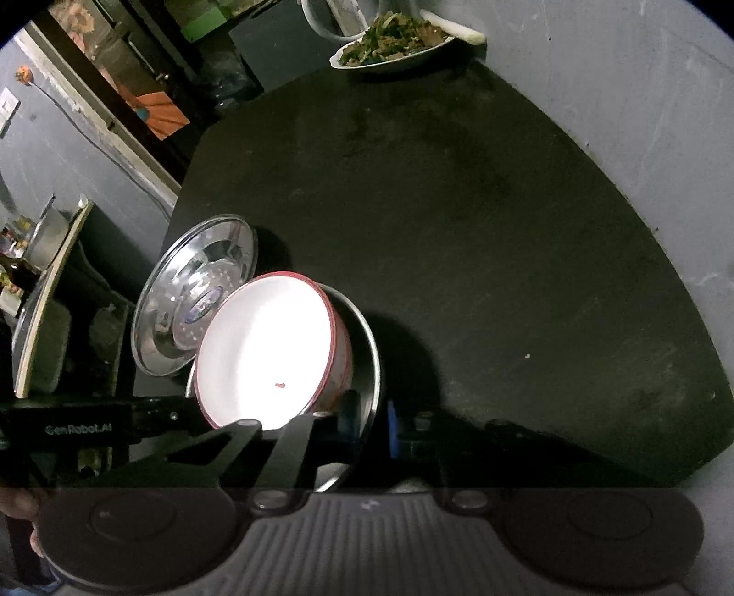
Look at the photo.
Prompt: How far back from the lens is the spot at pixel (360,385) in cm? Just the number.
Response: 15.7

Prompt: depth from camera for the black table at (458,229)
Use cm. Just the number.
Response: 23.5

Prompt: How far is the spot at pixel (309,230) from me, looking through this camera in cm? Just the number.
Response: 28.7

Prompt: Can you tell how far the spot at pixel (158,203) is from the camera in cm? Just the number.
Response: 90.3

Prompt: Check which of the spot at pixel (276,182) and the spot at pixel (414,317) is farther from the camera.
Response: spot at pixel (276,182)

